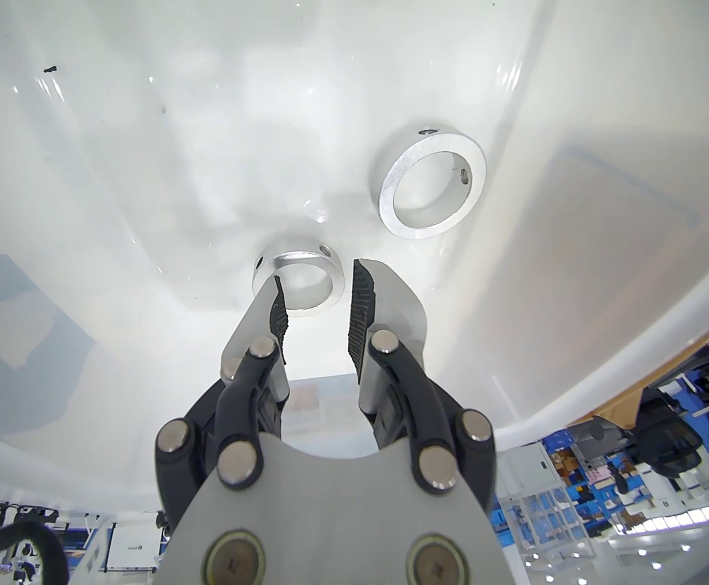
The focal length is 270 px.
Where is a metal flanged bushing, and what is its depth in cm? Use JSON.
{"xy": [303, 287], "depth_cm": 16.8}
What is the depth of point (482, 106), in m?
0.107
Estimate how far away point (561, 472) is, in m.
3.999
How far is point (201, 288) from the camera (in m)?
0.158
